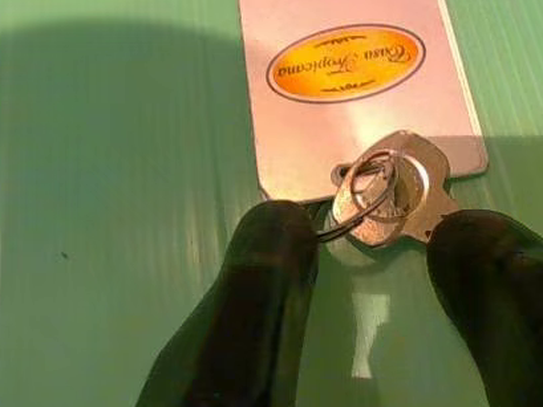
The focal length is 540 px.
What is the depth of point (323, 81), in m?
0.123
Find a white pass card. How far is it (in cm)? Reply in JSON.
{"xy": [349, 56], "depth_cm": 12.4}
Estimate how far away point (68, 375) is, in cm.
11.3
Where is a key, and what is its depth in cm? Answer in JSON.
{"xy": [387, 198], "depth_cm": 10.7}
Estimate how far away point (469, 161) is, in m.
0.114
